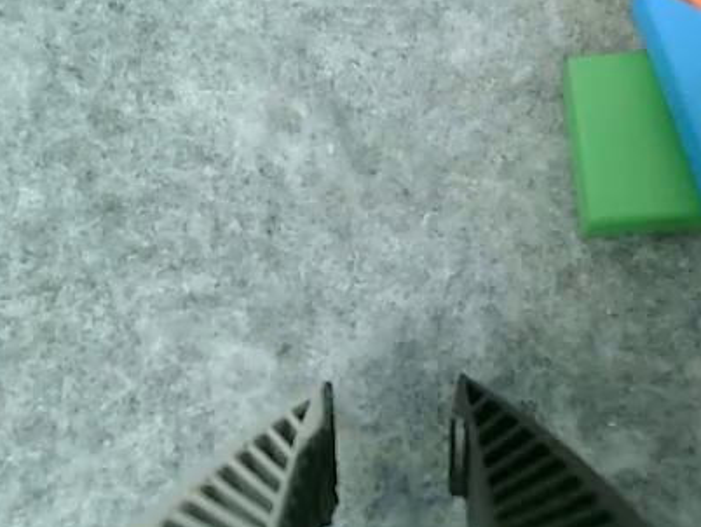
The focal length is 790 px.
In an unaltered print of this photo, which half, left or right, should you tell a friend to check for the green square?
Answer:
right
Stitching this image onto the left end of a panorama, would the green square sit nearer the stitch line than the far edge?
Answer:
yes
